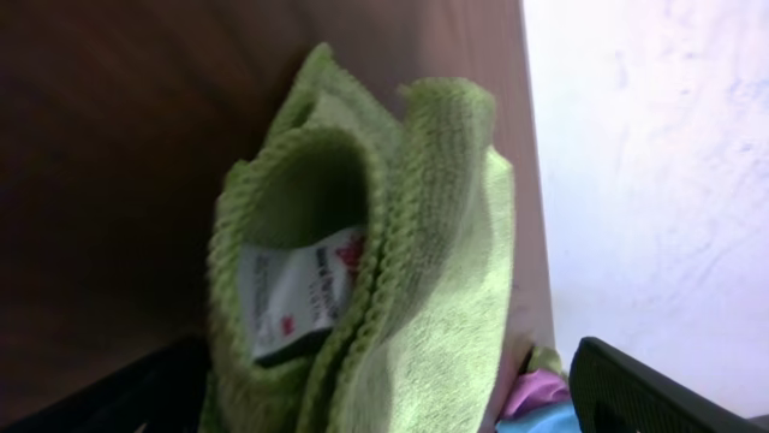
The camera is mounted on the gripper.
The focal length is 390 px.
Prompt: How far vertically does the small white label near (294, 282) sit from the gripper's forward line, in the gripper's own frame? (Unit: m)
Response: A correction of 0.023 m up.

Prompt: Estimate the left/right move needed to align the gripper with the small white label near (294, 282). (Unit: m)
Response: I'd say 0.019 m to the left.

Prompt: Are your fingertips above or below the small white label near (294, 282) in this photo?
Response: In the photo, the fingertips are below the small white label near (294, 282).

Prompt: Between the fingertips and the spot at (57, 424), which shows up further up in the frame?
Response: In the frame, the fingertips appear further up.

